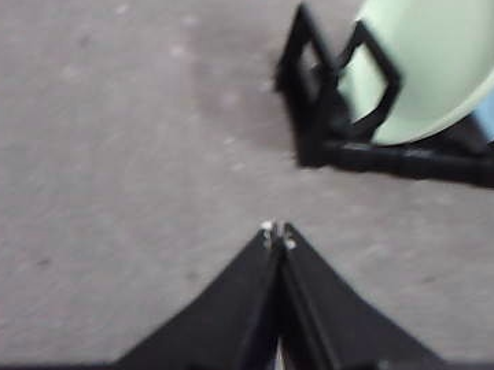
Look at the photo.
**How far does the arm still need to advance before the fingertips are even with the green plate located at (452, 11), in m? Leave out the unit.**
0.368

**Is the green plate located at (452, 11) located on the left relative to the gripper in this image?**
No

